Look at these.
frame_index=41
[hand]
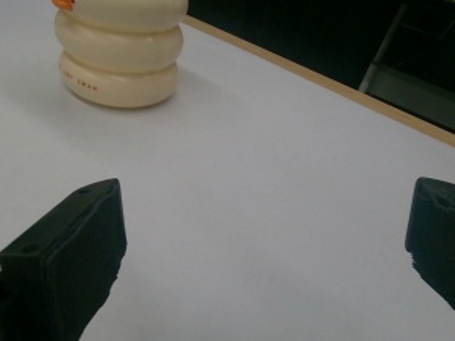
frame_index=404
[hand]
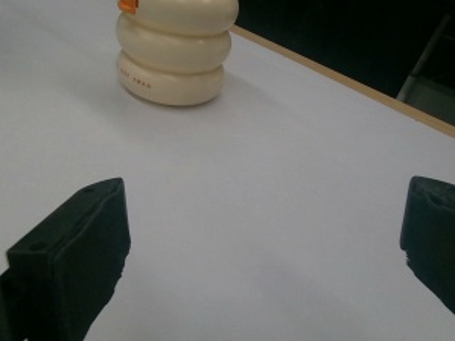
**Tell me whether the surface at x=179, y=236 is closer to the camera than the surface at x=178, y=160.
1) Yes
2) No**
1

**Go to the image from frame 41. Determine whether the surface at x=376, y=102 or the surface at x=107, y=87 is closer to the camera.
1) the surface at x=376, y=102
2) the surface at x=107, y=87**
2

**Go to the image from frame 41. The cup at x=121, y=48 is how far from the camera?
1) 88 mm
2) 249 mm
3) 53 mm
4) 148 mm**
2

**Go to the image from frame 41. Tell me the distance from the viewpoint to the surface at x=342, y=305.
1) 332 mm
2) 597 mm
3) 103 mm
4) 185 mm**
4

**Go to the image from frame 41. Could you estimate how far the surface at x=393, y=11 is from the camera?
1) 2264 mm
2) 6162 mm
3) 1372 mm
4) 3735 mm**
3

